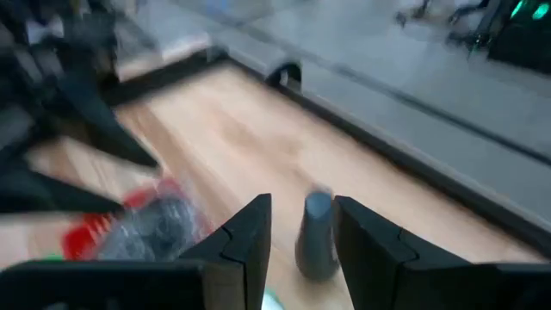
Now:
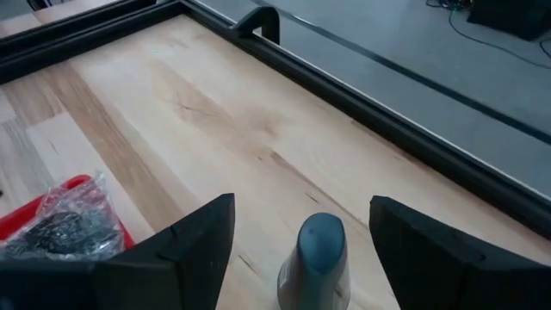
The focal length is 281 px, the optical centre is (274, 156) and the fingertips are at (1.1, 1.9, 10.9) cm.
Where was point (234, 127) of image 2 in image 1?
[266, 148]
